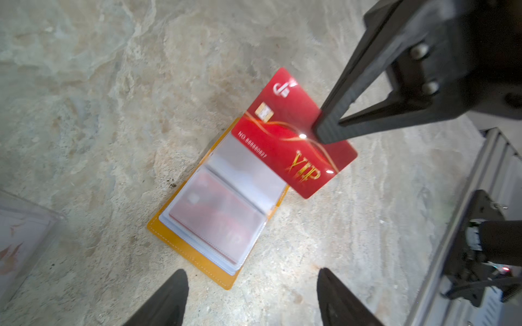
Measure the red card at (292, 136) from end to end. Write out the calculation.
Actual size ≈ 8.4 cm
Endpoints: (256, 98), (332, 177)
Size in pixels = √((332 − 256)² + (177 − 98)²) = 110 px
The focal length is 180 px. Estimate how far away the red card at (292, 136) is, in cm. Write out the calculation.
Distance from the camera = focal length × actual size ÷ size in pixels = 180 × 8.4 ÷ 110 = 13.7 cm
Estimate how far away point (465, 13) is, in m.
0.085
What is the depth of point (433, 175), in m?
0.343
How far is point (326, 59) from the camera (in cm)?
32.7
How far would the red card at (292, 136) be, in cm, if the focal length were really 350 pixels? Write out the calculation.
Distance from the camera = focal length × actual size ÷ size in pixels = 350 × 8.4 ÷ 110 = 26.7 cm
